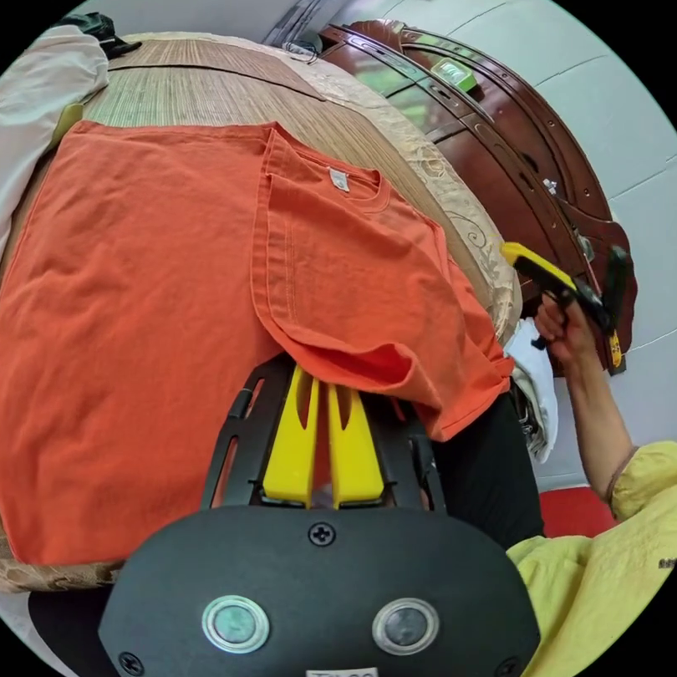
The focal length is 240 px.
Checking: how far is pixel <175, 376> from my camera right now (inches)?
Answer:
About 4.6 in.
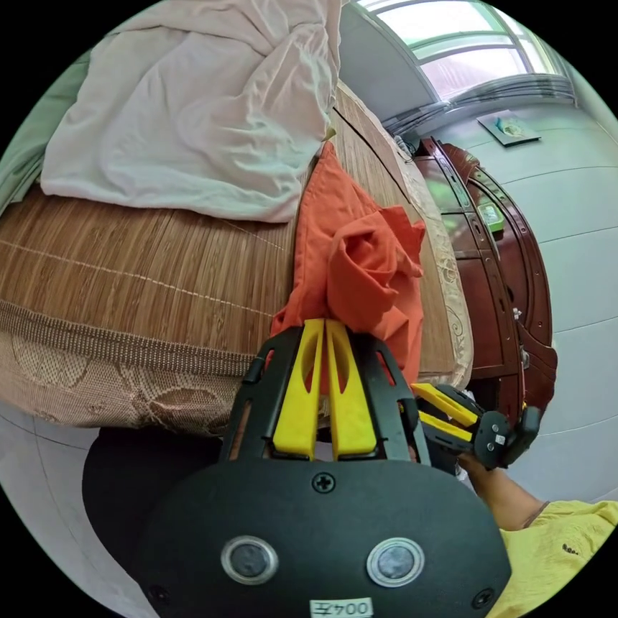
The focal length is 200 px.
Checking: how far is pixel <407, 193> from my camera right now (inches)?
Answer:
About 31.7 in.
